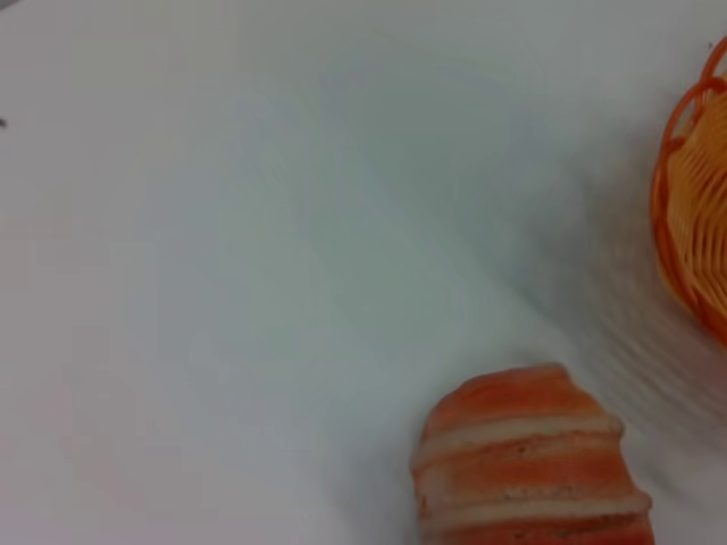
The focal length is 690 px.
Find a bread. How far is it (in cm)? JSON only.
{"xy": [528, 455], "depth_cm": 18.5}
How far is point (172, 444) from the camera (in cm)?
22.9
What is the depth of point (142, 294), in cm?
25.3
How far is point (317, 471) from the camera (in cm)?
22.5
